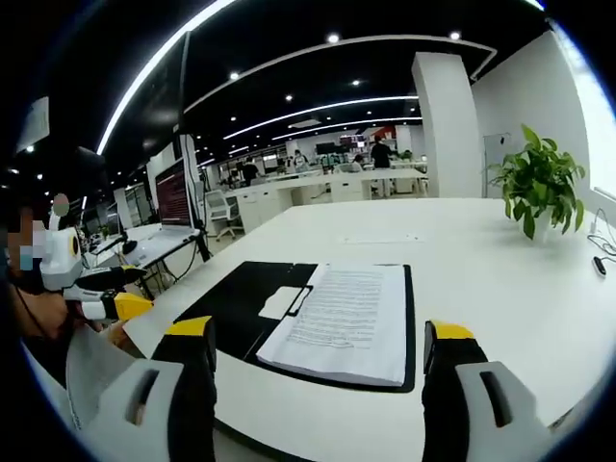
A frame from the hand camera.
Input: please estimate depth for the spot at (154,240)
Output: 23.6 inches
Input: How far into the scene is the spot at (257,266), counting from the camera?
Output: 23.1 inches
Input: How far away does the spot at (330,384) sit from the point where this was shot?
Output: 8.5 inches
Input: how far away is the spot at (259,75) from the camera in this shot
Output: 109.9 inches
Input: Which of the spot at (319,260) or the spot at (221,163) is the shorter distance from the camera?
Output: the spot at (319,260)
Input: the depth at the spot at (371,176)?
Output: 100.7 inches
